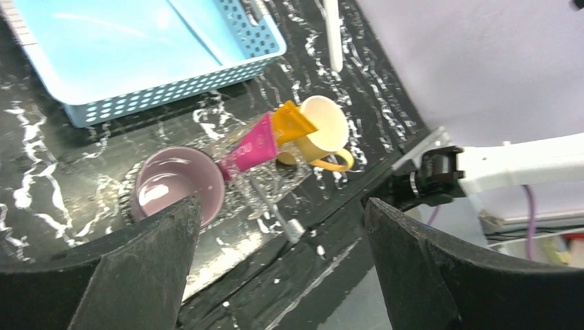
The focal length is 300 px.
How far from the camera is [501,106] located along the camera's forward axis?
0.66 meters

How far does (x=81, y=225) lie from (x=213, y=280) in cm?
16.1

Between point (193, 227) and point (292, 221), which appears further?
point (292, 221)

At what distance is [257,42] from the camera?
1.507 ft

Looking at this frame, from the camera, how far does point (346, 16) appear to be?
2.269ft

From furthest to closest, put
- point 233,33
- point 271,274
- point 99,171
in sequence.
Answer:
point 233,33 → point 271,274 → point 99,171

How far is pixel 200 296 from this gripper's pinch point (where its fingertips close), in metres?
0.27

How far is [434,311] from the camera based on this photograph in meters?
0.08

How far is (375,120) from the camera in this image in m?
0.64

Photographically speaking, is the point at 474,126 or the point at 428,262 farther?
the point at 474,126

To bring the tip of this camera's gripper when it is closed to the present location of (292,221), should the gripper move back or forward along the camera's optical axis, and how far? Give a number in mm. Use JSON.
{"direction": "forward", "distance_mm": 141}

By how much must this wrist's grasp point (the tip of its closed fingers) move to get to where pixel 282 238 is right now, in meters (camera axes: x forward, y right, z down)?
(0.295, -0.004, 0.088)

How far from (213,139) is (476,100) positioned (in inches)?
24.27

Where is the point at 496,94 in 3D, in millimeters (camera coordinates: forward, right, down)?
(654, 466, -163)

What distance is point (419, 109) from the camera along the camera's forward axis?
75.5 cm

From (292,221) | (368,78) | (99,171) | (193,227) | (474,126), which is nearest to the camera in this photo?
(193,227)

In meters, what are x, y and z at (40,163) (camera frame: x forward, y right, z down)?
(0.311, -0.261, -0.005)

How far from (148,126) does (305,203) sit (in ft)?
0.84

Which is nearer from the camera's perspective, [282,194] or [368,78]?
[282,194]

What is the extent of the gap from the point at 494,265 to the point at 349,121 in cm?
54.6

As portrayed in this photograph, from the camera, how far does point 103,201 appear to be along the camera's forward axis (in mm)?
332

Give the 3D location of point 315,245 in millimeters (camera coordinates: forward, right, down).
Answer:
(471, 45, 123)

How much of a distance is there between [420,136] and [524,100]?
21.5 centimetres

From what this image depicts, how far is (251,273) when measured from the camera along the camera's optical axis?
1.331 feet

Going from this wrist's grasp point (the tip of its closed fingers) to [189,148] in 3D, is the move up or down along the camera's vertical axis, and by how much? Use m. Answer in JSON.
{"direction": "up", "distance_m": 0.037}

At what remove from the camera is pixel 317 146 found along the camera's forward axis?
0.39m

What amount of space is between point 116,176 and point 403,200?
475 mm
